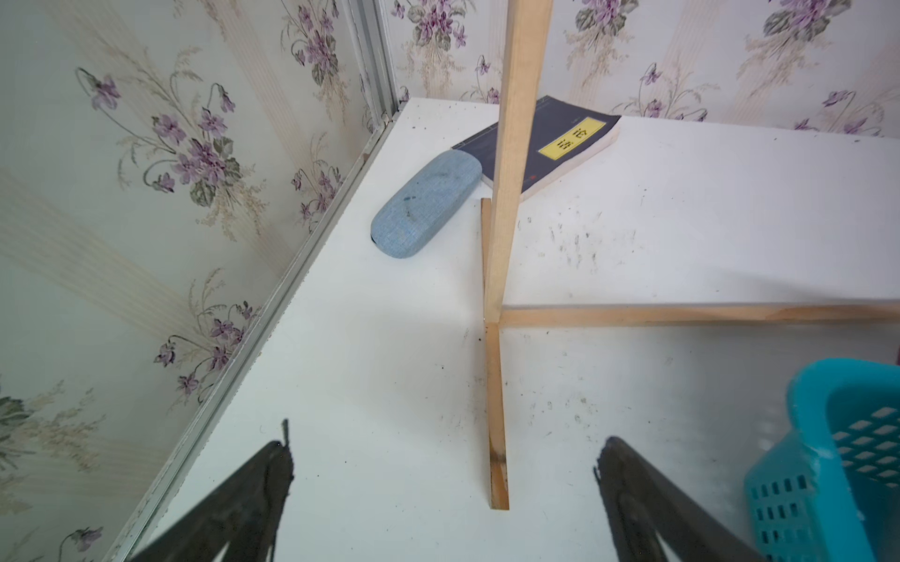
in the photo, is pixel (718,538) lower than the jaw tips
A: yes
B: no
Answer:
A
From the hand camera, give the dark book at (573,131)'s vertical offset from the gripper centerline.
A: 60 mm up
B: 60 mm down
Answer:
A
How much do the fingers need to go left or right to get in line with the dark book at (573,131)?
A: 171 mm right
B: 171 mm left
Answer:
A
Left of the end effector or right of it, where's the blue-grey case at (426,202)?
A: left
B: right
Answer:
A
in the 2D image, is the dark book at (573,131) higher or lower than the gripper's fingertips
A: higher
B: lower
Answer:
A
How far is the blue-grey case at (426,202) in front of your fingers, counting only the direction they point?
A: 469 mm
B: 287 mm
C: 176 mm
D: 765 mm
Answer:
B
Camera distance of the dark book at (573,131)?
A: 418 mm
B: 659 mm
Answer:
A
